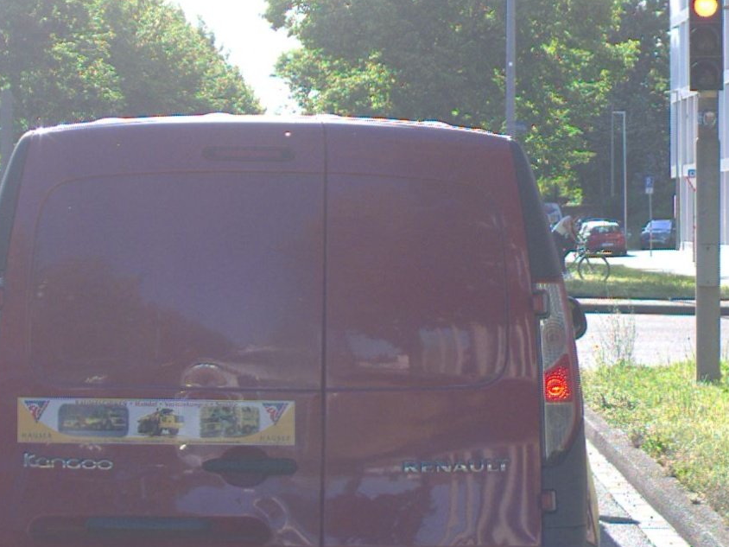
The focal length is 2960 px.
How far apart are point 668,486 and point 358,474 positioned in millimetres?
8844

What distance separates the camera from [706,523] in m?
14.2

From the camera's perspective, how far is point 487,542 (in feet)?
24.6

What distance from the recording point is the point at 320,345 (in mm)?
7599

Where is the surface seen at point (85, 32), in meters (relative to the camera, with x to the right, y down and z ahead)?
(-6.45, -5.55, 68.52)

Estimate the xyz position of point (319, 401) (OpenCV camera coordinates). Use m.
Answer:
(-0.11, 0.32, 7.46)

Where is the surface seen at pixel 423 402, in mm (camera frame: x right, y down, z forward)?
(150, 324, 7483)

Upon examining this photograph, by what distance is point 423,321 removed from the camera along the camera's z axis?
7492 mm

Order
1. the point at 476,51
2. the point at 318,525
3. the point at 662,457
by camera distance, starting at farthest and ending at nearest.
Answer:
the point at 476,51, the point at 662,457, the point at 318,525

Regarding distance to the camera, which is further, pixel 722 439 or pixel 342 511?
pixel 722 439

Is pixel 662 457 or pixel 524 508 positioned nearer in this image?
pixel 524 508

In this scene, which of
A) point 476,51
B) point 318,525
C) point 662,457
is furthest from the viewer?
point 476,51

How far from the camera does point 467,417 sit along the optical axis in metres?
7.50

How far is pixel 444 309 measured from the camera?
7505mm

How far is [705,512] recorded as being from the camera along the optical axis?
47.0ft

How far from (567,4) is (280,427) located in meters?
59.5

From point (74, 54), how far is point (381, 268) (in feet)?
203

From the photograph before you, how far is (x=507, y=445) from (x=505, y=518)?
184mm

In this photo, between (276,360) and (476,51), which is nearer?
(276,360)

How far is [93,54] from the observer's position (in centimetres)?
6869

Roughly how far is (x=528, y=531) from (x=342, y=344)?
0.67 metres

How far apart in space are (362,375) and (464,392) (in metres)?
0.26

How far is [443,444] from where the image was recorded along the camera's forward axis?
748 centimetres
